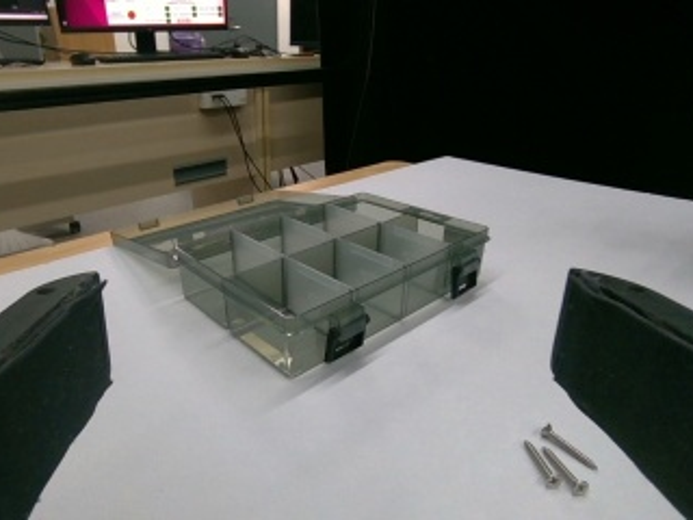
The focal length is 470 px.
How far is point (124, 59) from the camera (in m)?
1.588
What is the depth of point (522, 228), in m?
0.458
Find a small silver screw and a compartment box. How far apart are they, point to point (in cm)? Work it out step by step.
Small silver screw: at (551, 482), depth ≈ 19.4 cm
Compartment box: at (341, 243), depth ≈ 33.2 cm
Difference across the image ≈ 12.5 cm
Depth difference = 33.2 - 19.4 = 13.8 cm
Straight-line distance = √(difference across the image² + depth difference²) = √(12.5² + 13.8²) = 18.6 cm
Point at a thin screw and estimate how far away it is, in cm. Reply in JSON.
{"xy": [581, 486], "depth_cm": 19.0}
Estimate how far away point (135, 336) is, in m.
0.302
